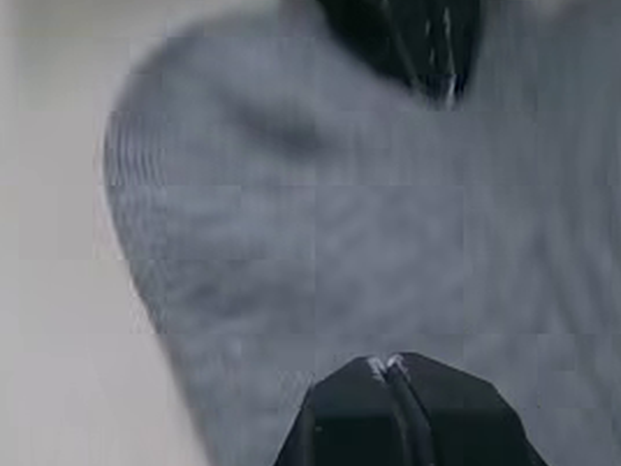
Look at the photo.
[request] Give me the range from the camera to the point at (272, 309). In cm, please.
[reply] 11.9
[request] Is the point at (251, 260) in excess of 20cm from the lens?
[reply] Nope
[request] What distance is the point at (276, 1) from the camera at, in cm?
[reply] 18.8
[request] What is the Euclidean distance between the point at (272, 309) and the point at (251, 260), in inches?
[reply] 0.3
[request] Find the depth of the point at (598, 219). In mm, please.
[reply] 120
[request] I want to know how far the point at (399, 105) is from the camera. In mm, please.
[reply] 139
